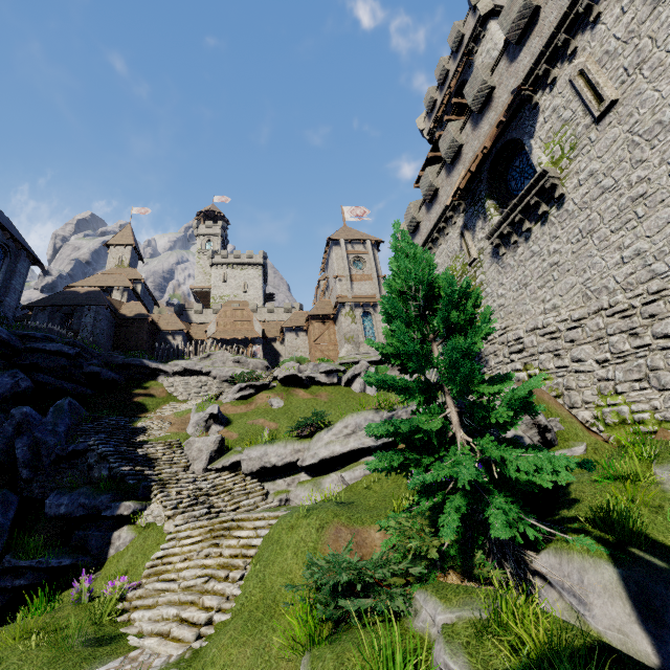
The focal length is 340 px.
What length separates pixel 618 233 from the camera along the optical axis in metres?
11.2

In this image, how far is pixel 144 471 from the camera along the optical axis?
1452 centimetres

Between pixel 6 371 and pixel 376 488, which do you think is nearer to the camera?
pixel 376 488

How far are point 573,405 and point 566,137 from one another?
402 inches

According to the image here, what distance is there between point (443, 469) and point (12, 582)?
47.6ft

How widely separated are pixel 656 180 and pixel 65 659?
61.5 ft

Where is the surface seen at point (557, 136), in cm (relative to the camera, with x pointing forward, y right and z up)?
(1338, 888, 792)

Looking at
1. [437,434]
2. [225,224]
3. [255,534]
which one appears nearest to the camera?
[437,434]

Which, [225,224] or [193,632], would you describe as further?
[225,224]

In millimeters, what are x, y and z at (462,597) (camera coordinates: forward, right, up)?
(4770, 1811, -3734)

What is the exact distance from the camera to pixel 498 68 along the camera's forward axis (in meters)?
15.9

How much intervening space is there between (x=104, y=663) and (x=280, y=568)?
3542 millimetres

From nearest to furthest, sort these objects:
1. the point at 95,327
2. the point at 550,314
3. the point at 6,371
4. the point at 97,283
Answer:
the point at 550,314 < the point at 6,371 < the point at 95,327 < the point at 97,283

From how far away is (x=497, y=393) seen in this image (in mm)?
7590

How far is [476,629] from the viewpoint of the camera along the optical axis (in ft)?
12.4

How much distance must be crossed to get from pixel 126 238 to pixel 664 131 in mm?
58674

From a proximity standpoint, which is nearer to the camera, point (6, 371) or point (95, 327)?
point (6, 371)

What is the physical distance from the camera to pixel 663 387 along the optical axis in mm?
9484

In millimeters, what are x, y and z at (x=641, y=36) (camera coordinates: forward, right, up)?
(10352, 9462, 9236)

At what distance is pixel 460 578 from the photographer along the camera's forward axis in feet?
18.0

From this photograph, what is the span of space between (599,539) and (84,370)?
2954cm

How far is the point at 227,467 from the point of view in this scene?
50.0ft

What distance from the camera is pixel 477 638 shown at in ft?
12.5
